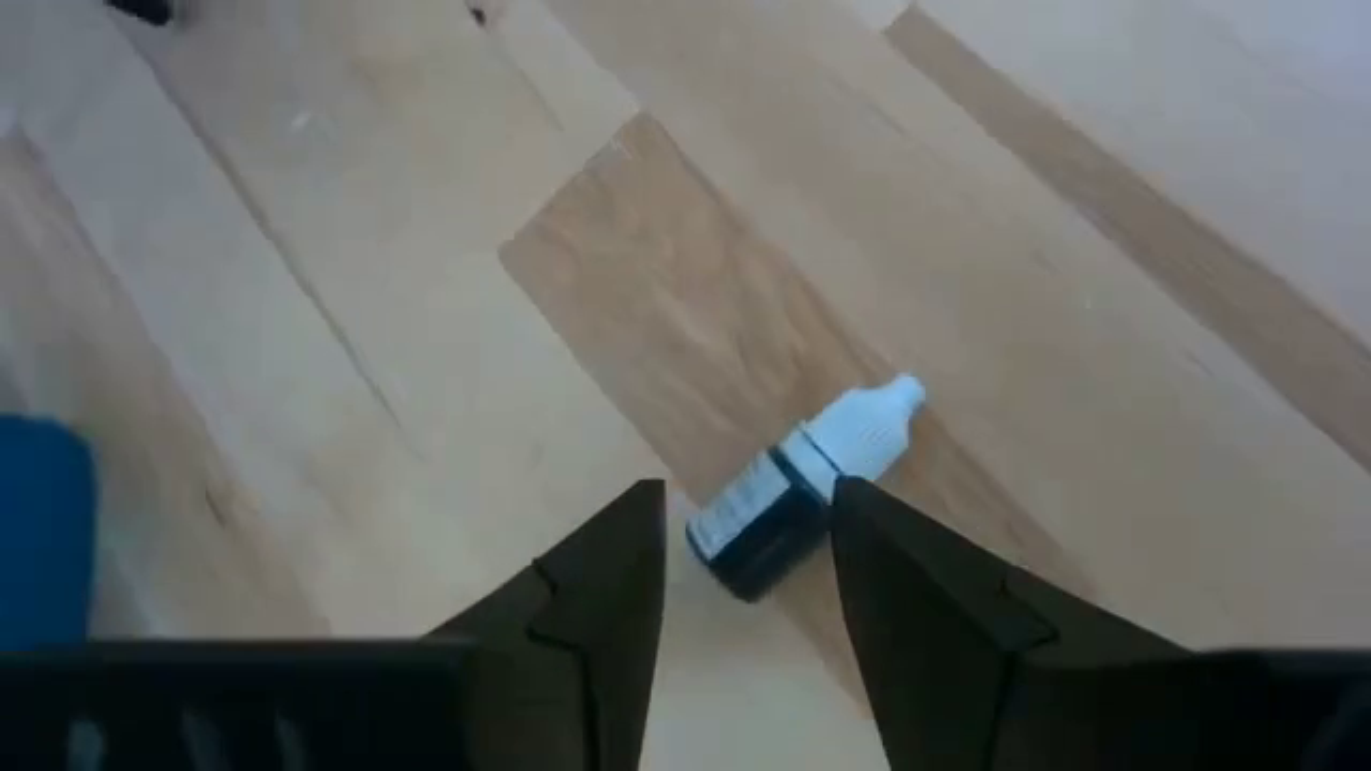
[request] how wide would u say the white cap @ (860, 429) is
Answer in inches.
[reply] 0.6
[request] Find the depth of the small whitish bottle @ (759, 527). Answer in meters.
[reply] 0.122
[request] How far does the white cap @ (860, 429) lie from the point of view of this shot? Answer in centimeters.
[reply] 12.3
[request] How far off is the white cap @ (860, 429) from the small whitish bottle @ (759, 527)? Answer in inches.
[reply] 1.0
